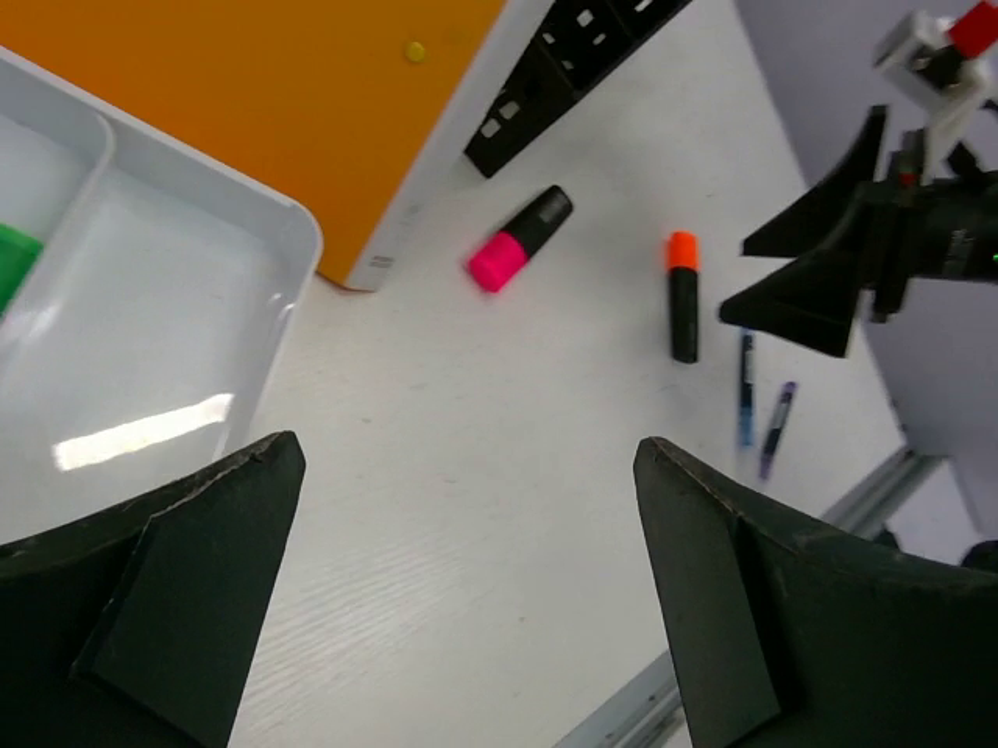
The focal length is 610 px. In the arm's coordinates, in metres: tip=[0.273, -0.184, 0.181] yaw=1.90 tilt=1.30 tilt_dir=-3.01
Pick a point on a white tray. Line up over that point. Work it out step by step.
White tray: at (141, 312)
Going straight down, the gripper lands at: (271, 516)
Error right in the picture ≈ -0.068 m
Error up in the picture ≈ 0.081 m
Picture right, in the arm's axes = (cos(yaw), sin(yaw)) = (cos(1.90), sin(1.90)) = (-0.323, 0.946)
Picture up, in the arm's axes = (-sin(yaw), cos(yaw)) = (-0.946, -0.323)
Move = error right * picture right + error up * picture up = -0.068 * (-0.323, 0.946) + 0.081 * (-0.946, -0.323) = (-0.055, -0.090) m
New position = tip + move = (0.273, -0.184) + (-0.055, -0.090) = (0.218, -0.274) m
Length of the move = sqrt((-0.055)^2 + (-0.090)^2) = 0.105 m
Already lined up (within 0.02 m)? 0.105 >= 0.02, so no
